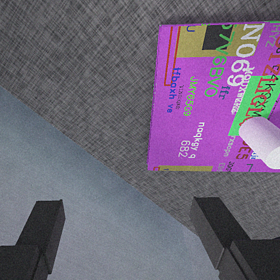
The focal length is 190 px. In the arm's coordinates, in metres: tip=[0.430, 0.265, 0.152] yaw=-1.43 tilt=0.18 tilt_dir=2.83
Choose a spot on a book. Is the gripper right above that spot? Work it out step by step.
Book: pixel (222, 93)
Spot straight below the gripper: (126, 110)
Offset right in the image ≈ 0.096 m
Offset up in the image ≈ 0.027 m
Image right, in the arm's axes = (cos(yaw), sin(yaw)) = (cos(-1.43), sin(-1.43)) = (0.140, -0.990)
Image up, in the arm's axes = (-sin(yaw), cos(yaw)) = (0.990, 0.140)
Move = offset right × image right + offset up × image up = 0.096 × (0.140, -0.990) + 0.027 × (0.990, 0.140) = (0.040, -0.091) m
Goal = tip + move = (0.430, 0.265) + (0.040, -0.091) = (0.470, 0.174) m
Length of the move = √(0.040² + (-0.091)²) = 0.099 m
Lined up (within 0.02 m)? 0.099 ≥ 0.02, so no
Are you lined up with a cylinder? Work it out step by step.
Cylinder: pixel (270, 143)
Spot straight below the gripper: (126, 110)
Offset right in the image ≈ 0.131 m
Offset up in the image ≈ -0.003 m
Image right, in the arm's axes = (cos(yaw), sin(yaw)) = (cos(-1.43), sin(-1.43)) = (0.140, -0.990)
Image up, in the arm's axes = (-sin(yaw), cos(yaw)) = (0.990, 0.140)
Move = offset right × image right + offset up × image up = 0.131 × (0.140, -0.990) + (-0.003) × (0.990, 0.140) = (0.015, -0.130) m
Goal = tip + move = (0.430, 0.265) + (0.015, -0.130) = (0.445, 0.135) m
Length of the move = √(0.015² + (-0.130)²) = 0.131 m
Lined up (within 0.02 m)? 0.131 ≥ 0.02, so no
